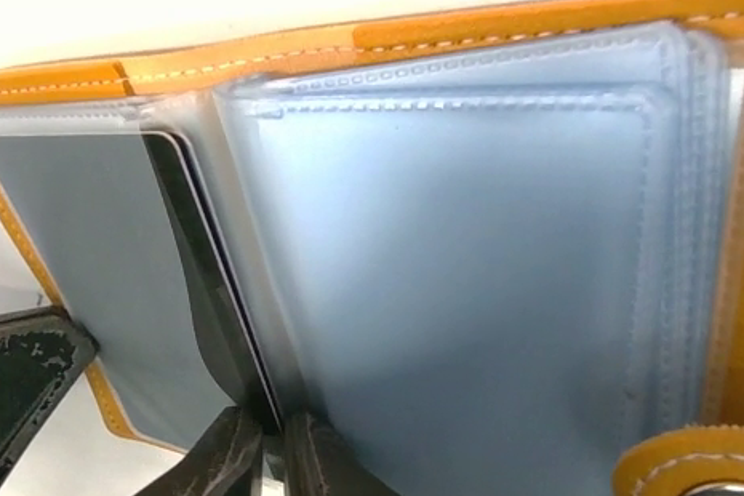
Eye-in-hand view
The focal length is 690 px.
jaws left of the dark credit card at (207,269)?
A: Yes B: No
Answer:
B
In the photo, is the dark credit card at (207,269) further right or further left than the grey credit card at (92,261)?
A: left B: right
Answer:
B
